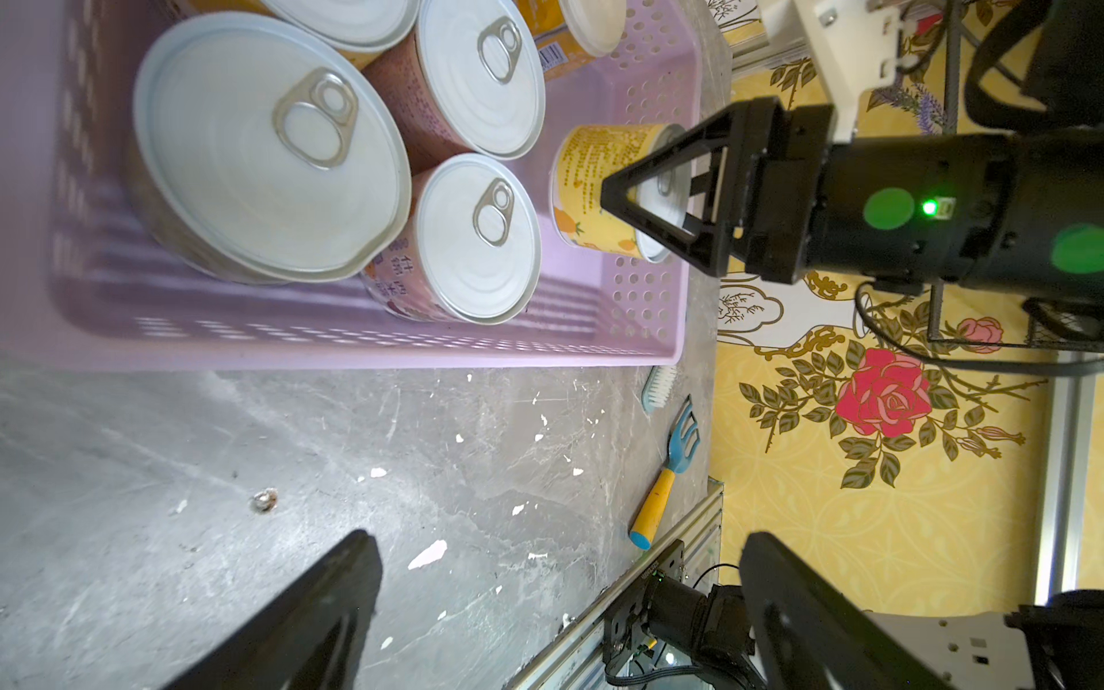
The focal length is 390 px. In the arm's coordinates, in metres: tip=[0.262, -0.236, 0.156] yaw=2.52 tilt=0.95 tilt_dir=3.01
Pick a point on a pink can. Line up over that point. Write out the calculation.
Pink can: at (457, 269)
Spot straight below the gripper: (316, 428)
Offset right in the picture ≈ 0.040 m
Offset up in the picture ≈ 0.072 m
Picture right, in the arm's axes = (cos(yaw), sin(yaw)) = (cos(2.52), sin(2.52)) = (-0.813, 0.582)
Picture up, in the arm's axes = (-sin(yaw), cos(yaw)) = (-0.582, -0.813)
Move = offset right × picture right + offset up × picture up = 0.040 × (-0.813, 0.582) + 0.072 × (-0.582, -0.813) = (-0.074, -0.035) m
New position = tip + move = (0.262, -0.236) + (-0.074, -0.035) = (0.188, -0.271) m
Length of the move = √((-0.074)² + (-0.035)²) = 0.082 m
Lined up to begin with (within 0.02 m)? 0.082 ≥ 0.02, so no
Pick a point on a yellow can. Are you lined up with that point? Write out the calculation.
Yellow can: at (600, 149)
Spot straight below the gripper: (316, 428)
Offset right in the picture ≈ 0.127 m
Offset up in the picture ≈ 0.141 m
Picture right, in the arm's axes = (cos(yaw), sin(yaw)) = (cos(2.52), sin(2.52)) = (-0.813, 0.582)
Picture up, in the arm's axes = (-sin(yaw), cos(yaw)) = (-0.582, -0.813)
Move = offset right × picture right + offset up × picture up = 0.127 × (-0.813, 0.582) + 0.141 × (-0.582, -0.813) = (-0.185, -0.041) m
New position = tip + move = (0.262, -0.236) + (-0.185, -0.041) = (0.077, -0.277) m
Length of the move = √((-0.185)² + (-0.041)²) = 0.189 m
Lined up (within 0.02 m)? 0.189 ≥ 0.02, so no
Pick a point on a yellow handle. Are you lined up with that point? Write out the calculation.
Yellow handle: at (641, 535)
Spot straight below the gripper: (316, 428)
Offset right in the picture ≈ 0.316 m
Offset up in the picture ≈ -0.189 m
Picture right, in the arm's axes = (cos(yaw), sin(yaw)) = (cos(2.52), sin(2.52)) = (-0.813, 0.582)
Picture up, in the arm's axes = (-sin(yaw), cos(yaw)) = (-0.582, -0.813)
Move = offset right × picture right + offset up × picture up = 0.316 × (-0.813, 0.582) + (-0.189) × (-0.582, -0.813) = (-0.147, 0.338) m
New position = tip + move = (0.262, -0.236) + (-0.147, 0.338) = (0.115, 0.102) m
Length of the move = √((-0.147)² + 0.338²) = 0.369 m
Lined up (within 0.02 m)? 0.369 ≥ 0.02, so no
